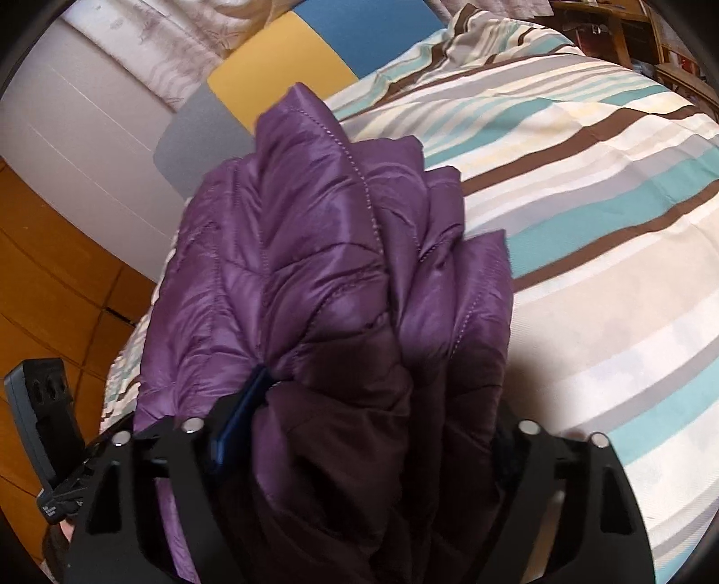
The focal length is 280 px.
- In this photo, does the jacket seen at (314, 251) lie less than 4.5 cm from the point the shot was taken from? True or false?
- false
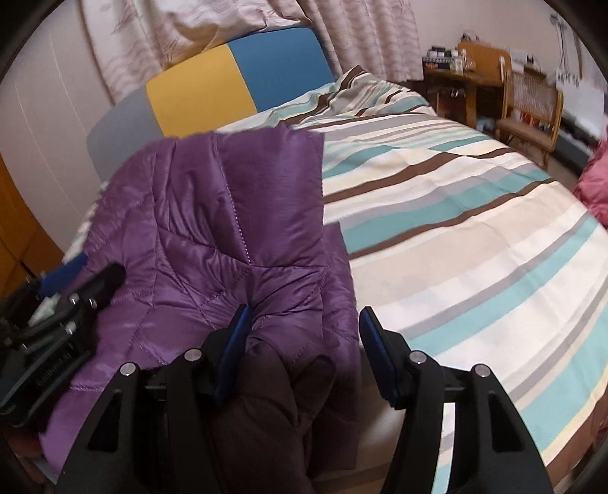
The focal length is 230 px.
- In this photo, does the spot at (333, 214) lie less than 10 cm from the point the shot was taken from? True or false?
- false
